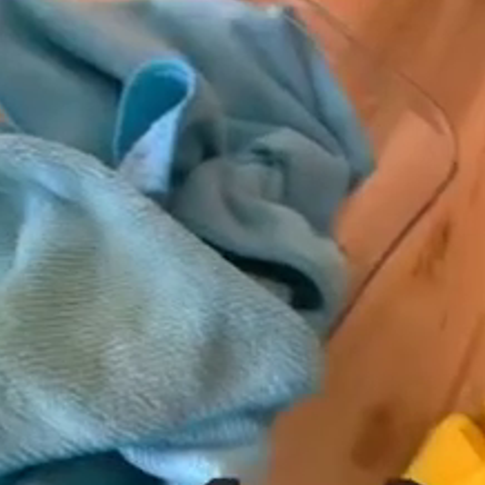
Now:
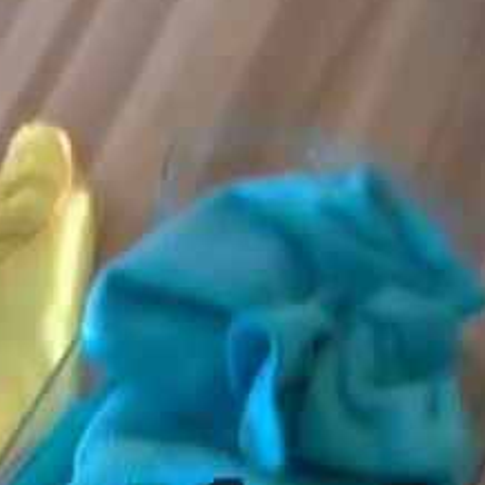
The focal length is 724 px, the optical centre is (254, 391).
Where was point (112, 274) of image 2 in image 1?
out of view
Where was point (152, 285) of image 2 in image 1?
[47, 27]
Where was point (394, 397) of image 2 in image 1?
[278, 209]
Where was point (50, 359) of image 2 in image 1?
out of view
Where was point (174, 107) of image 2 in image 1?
out of view
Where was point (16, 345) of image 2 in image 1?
out of view
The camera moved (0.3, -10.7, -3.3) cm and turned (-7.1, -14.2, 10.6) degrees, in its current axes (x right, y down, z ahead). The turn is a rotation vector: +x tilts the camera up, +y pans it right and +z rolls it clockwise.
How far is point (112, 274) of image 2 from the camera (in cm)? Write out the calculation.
Same point in image 1: out of view, so can't triangulate
Depth: about 27.1 cm
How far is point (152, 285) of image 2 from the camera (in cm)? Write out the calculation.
Same point in image 1: (47, 27)
Lens distortion: small
With the camera's turn undone = (47, 27) rotated by (7.1, 14.2, -10.6) degrees = (152, -41)
Shift in y = -41 - 285 = -326 px
Pixels from centre = -41 - 391 = -432 px
Depth = (focal length * move down - pixels from centre * move ahead) / shift = (724 * (-10.7) - (-432) * (-3.3)) / (-326) = (-7746.8 - 1425.6) / (-326) = -9172.4 / (-326) = 28.1 cm
